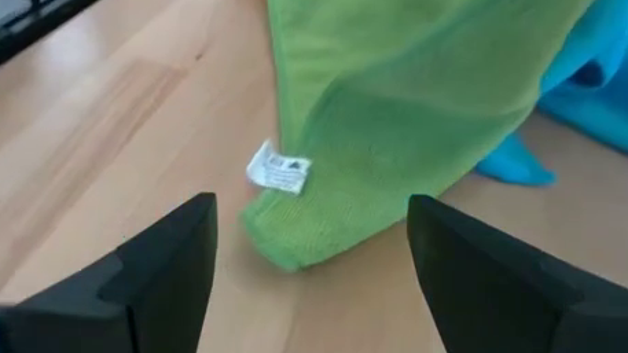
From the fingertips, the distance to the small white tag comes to 3.2 in.
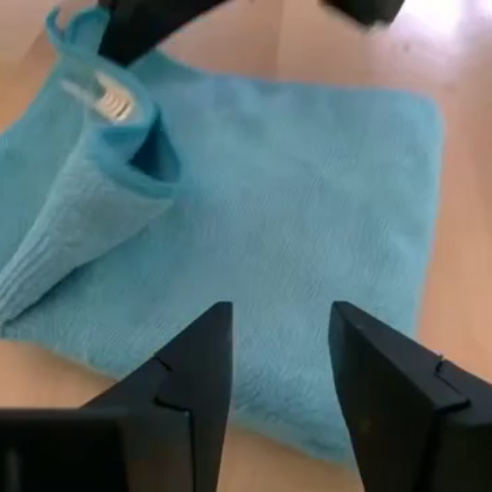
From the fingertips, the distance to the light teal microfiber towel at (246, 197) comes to 3.2 in.
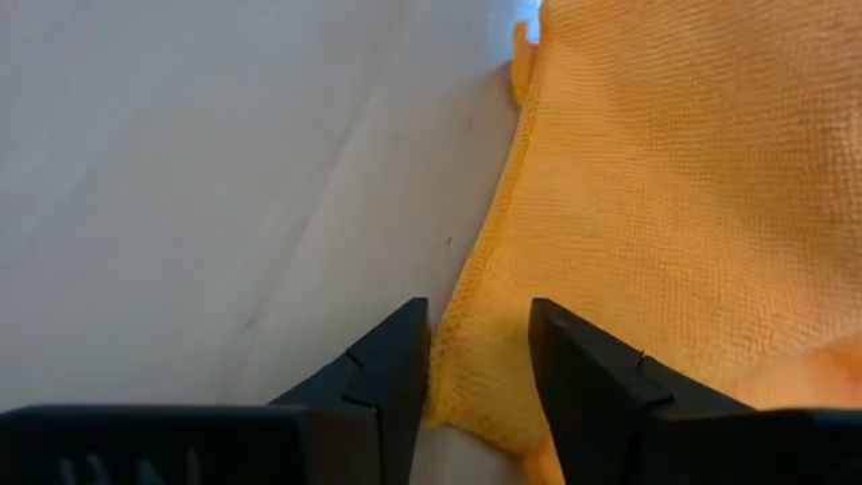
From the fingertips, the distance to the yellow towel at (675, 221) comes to 2.4 in.
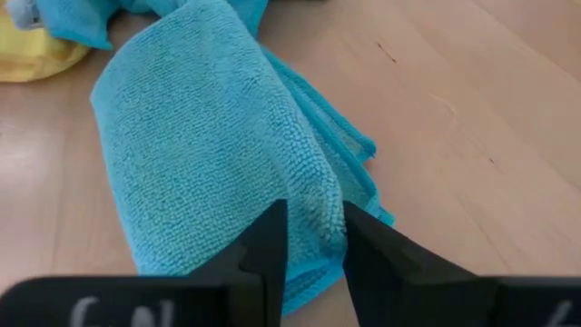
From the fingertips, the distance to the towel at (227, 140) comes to 1.9 in.
